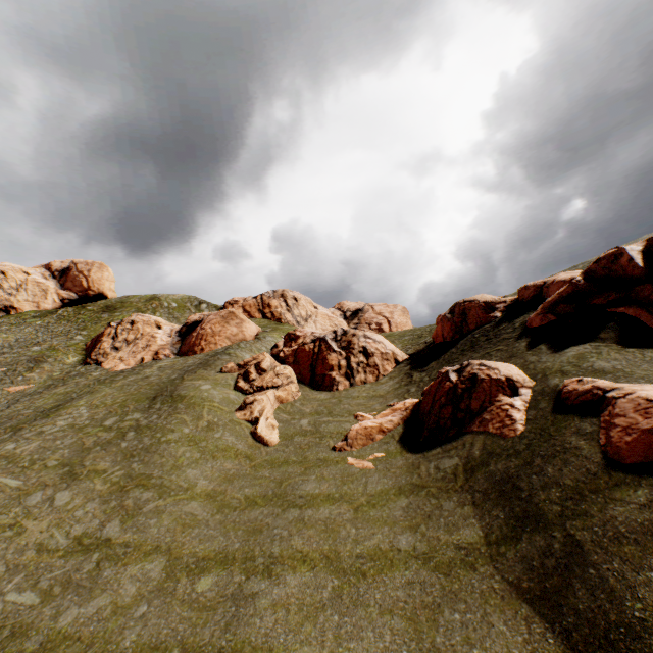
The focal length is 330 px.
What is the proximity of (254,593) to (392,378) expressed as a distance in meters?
20.4

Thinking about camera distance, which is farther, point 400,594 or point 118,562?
point 118,562

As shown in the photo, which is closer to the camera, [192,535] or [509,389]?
[192,535]

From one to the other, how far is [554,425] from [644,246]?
13.2 meters

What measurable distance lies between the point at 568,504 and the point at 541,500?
699 millimetres

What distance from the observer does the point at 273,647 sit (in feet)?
25.9

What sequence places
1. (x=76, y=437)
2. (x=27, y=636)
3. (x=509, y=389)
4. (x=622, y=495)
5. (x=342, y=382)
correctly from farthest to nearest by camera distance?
(x=342, y=382) > (x=76, y=437) > (x=509, y=389) > (x=27, y=636) > (x=622, y=495)

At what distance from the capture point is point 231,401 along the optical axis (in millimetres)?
23562

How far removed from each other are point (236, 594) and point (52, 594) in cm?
663

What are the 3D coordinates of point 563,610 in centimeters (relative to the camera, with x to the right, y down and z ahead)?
(506, 606, 696)

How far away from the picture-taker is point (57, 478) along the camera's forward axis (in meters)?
16.5

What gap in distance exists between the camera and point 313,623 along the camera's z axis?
27.5ft

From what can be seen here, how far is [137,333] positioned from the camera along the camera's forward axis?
42438 millimetres

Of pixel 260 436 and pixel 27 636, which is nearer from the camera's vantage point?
pixel 27 636

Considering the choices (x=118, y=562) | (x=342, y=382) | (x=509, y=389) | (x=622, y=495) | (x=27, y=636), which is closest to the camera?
(x=622, y=495)

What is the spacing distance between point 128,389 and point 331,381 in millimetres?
17209

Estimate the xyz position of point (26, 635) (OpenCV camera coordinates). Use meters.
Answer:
(-8.86, 9.10, 9.62)

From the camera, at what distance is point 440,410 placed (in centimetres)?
1598

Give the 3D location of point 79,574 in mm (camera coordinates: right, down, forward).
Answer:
(-8697, 8733, 11477)

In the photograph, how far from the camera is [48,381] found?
34438mm

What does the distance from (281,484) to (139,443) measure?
9.39 meters

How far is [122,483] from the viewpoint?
52.6ft

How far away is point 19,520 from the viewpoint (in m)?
14.1
